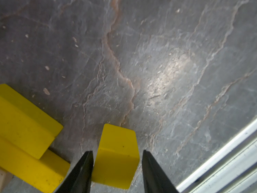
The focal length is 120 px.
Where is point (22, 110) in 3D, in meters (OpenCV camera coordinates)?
(-0.082, 0.010, 0.080)

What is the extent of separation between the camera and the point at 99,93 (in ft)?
0.305

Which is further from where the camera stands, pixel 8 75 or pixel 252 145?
pixel 252 145

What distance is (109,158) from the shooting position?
0.256 feet

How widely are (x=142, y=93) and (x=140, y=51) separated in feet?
0.102

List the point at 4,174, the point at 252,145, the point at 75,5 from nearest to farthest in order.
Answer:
the point at 75,5
the point at 4,174
the point at 252,145

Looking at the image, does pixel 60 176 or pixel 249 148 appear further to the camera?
pixel 249 148

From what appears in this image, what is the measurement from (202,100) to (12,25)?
0.155 metres

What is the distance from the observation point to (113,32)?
0.265 feet

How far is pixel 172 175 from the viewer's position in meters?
0.125

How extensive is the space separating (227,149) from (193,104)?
60 mm

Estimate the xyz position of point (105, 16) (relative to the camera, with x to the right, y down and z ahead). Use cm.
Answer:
(-1.6, -5.2, 7.8)

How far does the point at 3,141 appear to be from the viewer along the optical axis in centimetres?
8.4

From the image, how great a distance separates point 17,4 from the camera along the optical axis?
0.069 m

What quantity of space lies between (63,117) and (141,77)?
0.075m

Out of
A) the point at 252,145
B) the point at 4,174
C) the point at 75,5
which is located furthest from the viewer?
the point at 252,145

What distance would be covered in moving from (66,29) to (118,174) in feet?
0.339

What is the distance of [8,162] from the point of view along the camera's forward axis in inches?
3.50

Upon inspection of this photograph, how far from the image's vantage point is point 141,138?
110 mm

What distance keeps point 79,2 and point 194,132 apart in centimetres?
13.5

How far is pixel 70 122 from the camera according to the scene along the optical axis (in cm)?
9.8

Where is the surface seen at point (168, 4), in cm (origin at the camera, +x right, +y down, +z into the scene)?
(2.7, -5.8, 8.0)

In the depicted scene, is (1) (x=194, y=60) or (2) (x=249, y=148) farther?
(2) (x=249, y=148)
